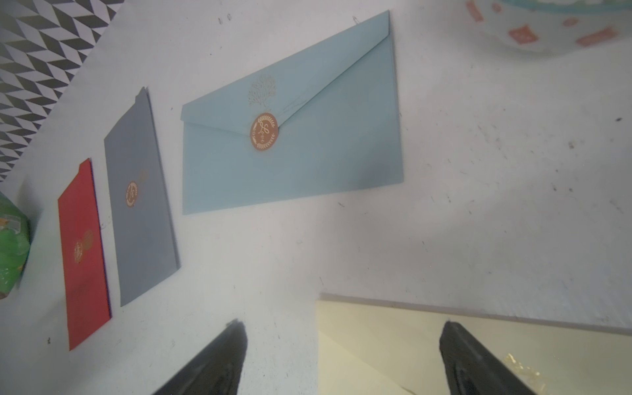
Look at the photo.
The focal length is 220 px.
If objects are stored in an array ordered by image column, with index 0 at the left, which gets the last index: the light blue envelope or the round orange seal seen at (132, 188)? Answer: The light blue envelope
On a slide of this picture viewed from its printed side, which way from the light blue envelope is the round orange seal, left or right? Answer: Left
Suppose a haze effect is added that grows stronger toward the bottom of the picture; which of the round orange seal or the light blue envelope looks hazier? Answer: The round orange seal
If your eyes travel up the frame, which of the round orange seal or the light blue envelope is the final one they meet? Answer: The light blue envelope
